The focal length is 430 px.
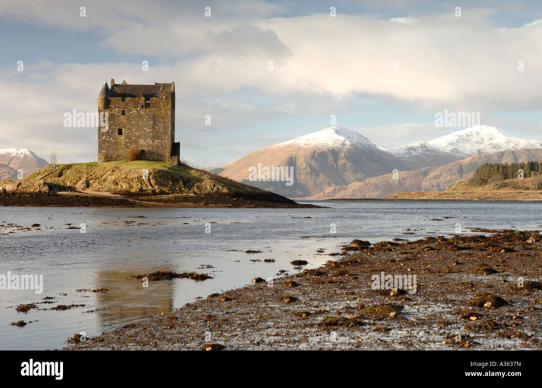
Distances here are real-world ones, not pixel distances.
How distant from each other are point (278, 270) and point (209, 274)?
325 centimetres

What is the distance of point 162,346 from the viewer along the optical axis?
895 centimetres

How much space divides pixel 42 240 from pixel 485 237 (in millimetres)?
34797

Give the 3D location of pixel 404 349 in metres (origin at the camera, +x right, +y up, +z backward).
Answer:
(2.72, -3.17, -8.77)

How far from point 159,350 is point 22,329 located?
163 inches

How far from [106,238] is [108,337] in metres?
25.7

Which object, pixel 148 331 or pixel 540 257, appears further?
pixel 540 257

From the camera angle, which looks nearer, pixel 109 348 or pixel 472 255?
pixel 109 348

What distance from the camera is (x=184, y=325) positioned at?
1064 centimetres

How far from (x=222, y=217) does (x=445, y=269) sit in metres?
53.6

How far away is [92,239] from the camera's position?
108 feet

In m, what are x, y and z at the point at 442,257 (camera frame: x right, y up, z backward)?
(9.47, -3.52, -23.84)

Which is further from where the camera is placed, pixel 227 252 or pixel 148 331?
pixel 227 252

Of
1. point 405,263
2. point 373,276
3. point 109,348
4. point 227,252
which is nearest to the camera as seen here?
point 109,348

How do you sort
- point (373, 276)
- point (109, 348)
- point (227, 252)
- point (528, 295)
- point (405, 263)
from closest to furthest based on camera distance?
1. point (109, 348)
2. point (528, 295)
3. point (373, 276)
4. point (405, 263)
5. point (227, 252)

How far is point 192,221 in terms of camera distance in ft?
190

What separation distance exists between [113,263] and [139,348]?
14.0 m

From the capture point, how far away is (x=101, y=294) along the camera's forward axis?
47.6ft

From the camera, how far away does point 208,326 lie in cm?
1062

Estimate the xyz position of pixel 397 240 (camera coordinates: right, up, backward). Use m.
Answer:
(9.96, -3.70, -34.03)

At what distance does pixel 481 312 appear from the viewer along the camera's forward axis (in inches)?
459

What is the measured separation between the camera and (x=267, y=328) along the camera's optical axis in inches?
410

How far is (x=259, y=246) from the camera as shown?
30703 mm
